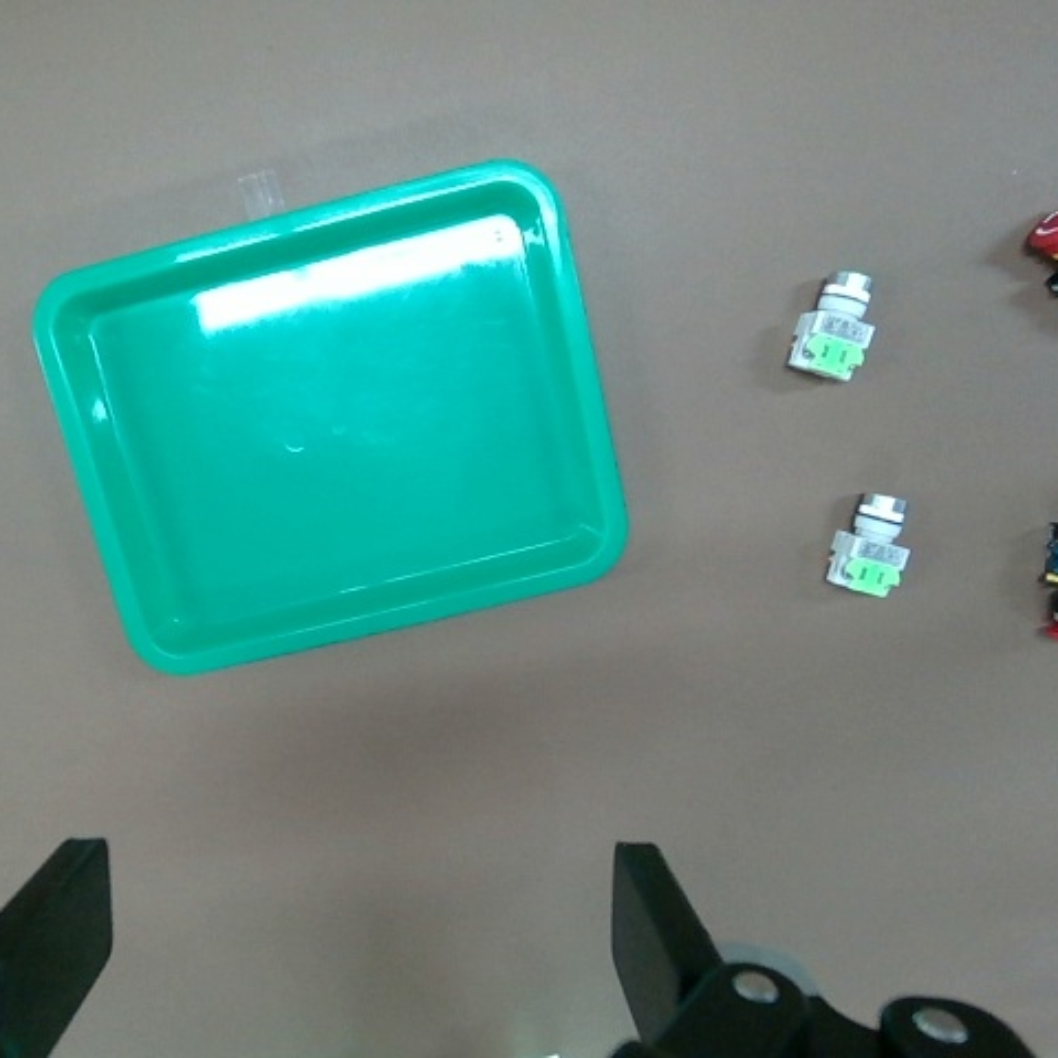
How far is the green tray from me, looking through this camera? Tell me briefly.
Measured from the camera, the green tray is 55.2 cm away.
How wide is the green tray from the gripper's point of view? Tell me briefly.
The span of the green tray from edge to edge is 32.5 cm.
